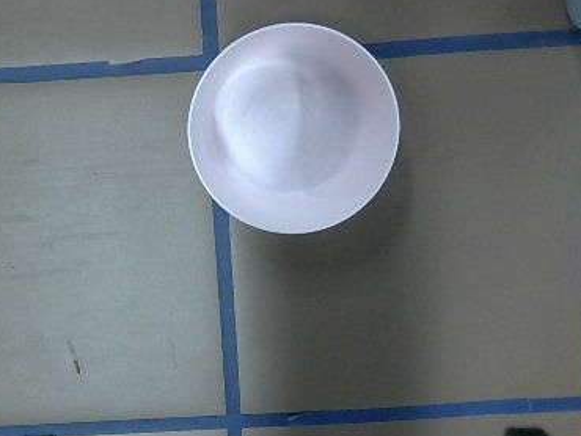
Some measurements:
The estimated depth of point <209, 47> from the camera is 439mm.
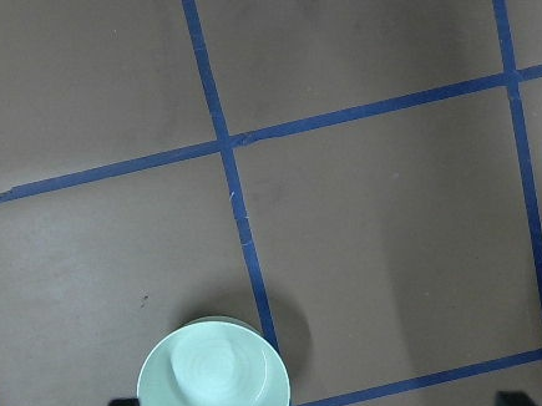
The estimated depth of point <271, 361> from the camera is 479mm.
